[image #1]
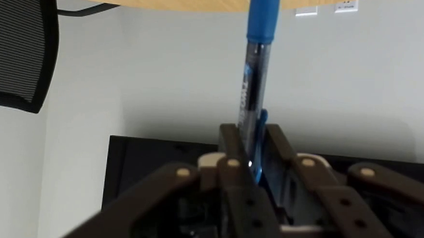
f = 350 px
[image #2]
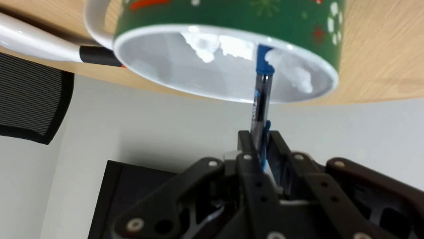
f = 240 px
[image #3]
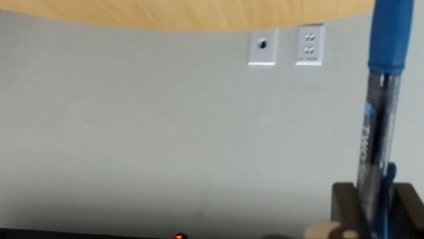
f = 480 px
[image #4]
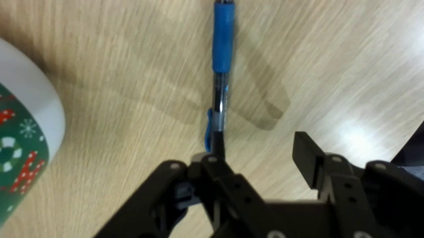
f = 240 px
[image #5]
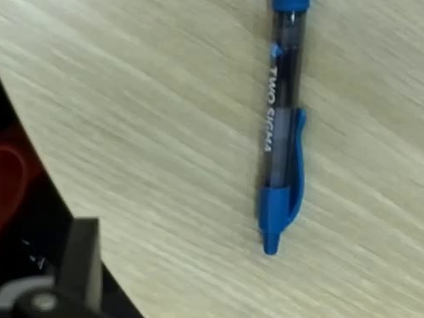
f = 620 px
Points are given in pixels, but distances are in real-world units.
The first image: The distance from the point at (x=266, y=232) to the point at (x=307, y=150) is 1.27 m.
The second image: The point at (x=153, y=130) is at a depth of 1.49 m.
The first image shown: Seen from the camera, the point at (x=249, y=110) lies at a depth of 0.15 m.
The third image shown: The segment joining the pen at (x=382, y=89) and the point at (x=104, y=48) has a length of 1.45 m.
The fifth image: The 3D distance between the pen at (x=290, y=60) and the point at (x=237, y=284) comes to 0.09 m.
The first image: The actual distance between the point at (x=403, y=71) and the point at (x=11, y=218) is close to 1.67 m.
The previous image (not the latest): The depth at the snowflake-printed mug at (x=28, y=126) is 0.13 m.
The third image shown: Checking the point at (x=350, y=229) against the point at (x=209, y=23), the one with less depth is the point at (x=350, y=229).
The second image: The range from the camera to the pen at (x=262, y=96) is 0.14 m.
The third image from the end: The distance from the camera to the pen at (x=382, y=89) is 0.14 m.
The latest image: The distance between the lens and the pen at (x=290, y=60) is 0.20 m.
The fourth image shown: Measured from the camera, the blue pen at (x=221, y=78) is 0.15 m away.
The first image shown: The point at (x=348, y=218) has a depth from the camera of 0.09 m.
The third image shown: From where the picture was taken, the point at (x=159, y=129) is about 1.41 m away.
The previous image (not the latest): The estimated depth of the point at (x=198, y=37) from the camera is 0.15 m.
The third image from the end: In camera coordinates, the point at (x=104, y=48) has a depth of 1.53 m.
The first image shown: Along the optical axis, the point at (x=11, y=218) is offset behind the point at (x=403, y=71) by 0.33 m.
